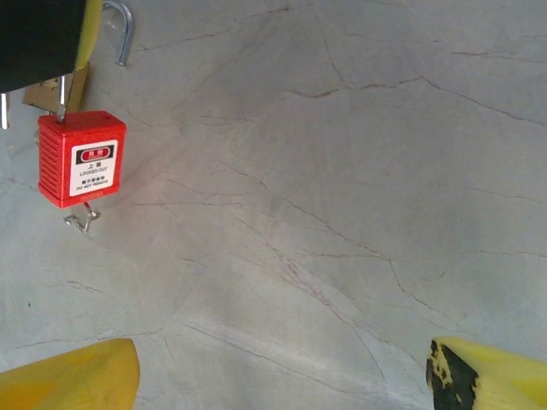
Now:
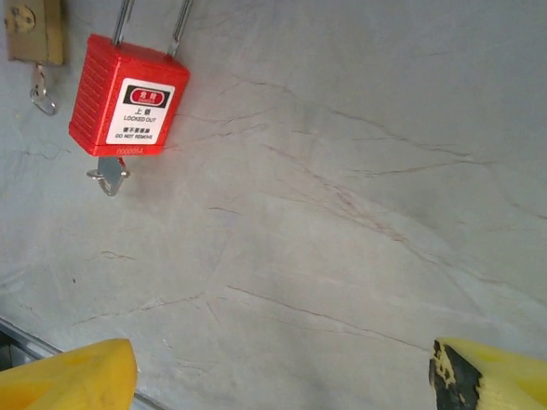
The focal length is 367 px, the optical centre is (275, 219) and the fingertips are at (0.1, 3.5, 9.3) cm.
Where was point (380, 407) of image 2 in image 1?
out of view
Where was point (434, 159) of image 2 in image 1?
[356, 251]
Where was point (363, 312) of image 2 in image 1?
[294, 357]
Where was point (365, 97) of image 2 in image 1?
[316, 200]
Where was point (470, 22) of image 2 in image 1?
[387, 170]
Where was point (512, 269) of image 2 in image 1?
[397, 333]
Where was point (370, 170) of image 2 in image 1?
[313, 251]
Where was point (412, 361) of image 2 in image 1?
[326, 398]
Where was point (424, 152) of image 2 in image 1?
[351, 245]
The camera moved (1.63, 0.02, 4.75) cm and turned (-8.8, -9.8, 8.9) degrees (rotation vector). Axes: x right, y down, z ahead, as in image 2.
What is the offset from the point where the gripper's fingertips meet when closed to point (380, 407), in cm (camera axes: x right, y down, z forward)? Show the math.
Same point in image 1: out of view, so can't triangulate
Estimated depth ≈ 14.7 cm
Right of the camera = (x − centre x) × depth / focal length = (380 − 275) × 14.7 / 367 = 4.2 cm
Down from the camera = (y − centre y) × depth / focal length = (407 − 219) × 14.7 / 367 = 7.5 cm
Offset = (right, down, depth) − fingertips = (4.2, 7.5, 14.7) − (0.1, 3.5, 9.3) = (4.1, 4.0, 5.4) cm
If I closed now, would that point be between the fingertips? no
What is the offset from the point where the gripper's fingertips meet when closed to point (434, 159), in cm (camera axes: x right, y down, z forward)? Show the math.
Same point in image 1: (356, 251)
Lens distortion: small
With the camera's turn undone = (356, 251) rotated by (8.8, 9.8, -8.9) degrees = (425, 176)
Shift in y = 176 − 159 = 17 px
Pixels from centre = 176 − 219 = -43 px
Depth = (focal length × move down − pixels from centre × move ahead) / shift = (367 × 0.02 − (-43) × 4.75) / 17 = (7.34 − (-204.25)) / 17 = 211.59 / 17 = 12.4 cm
Right of the camera = (x − centre x) × depth / focal length = (434 − 275) × 12.4 / 367 = 5.4 cm
Down from the camera = (y − centre y) × depth / focal length = (159 − 219) × 12.4 / 367 = -2.0 cm
Offset = (right, down, depth) − fingertips = (5.4, -2.0, 12.4) − (0.1, 3.5, 9.3) = (5.3, -5.5, 3.1) cm
If I closed now, would that point be between the fingertips? no
